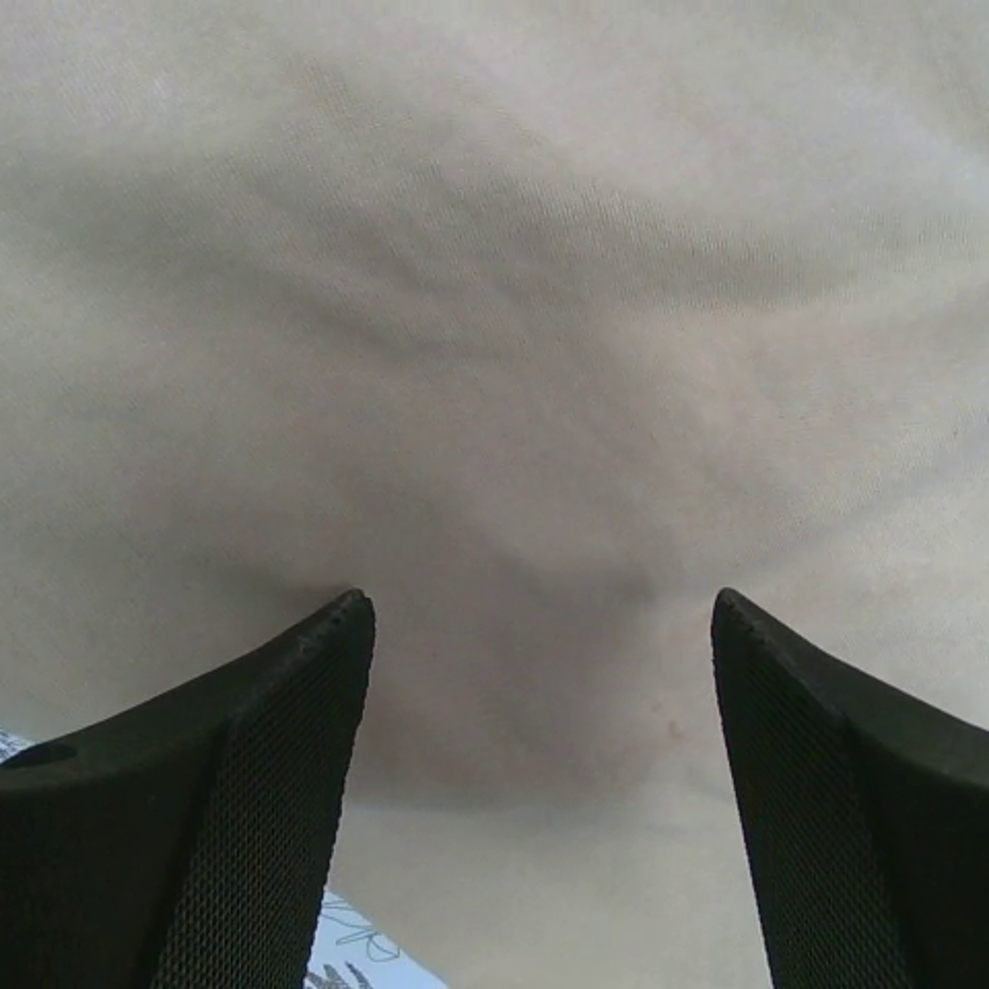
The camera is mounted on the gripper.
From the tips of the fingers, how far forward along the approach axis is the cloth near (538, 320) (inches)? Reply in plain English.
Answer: The axial distance from the jaws to the cloth near (538, 320) is 2.1 inches.
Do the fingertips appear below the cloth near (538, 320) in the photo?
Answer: Yes.
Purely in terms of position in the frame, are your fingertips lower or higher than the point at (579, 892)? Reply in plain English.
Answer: In the frame, the fingertips appear higher than the point at (579, 892).
